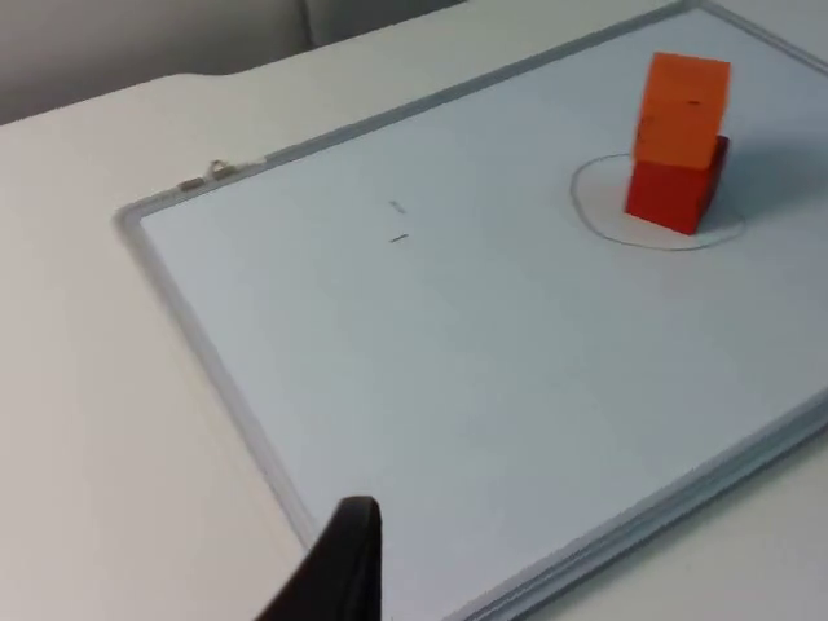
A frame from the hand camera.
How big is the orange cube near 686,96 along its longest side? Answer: approx. 6.7 cm
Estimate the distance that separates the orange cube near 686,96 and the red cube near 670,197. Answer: approx. 7.3 cm
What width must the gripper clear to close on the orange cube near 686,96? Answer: approx. 4.7 cm
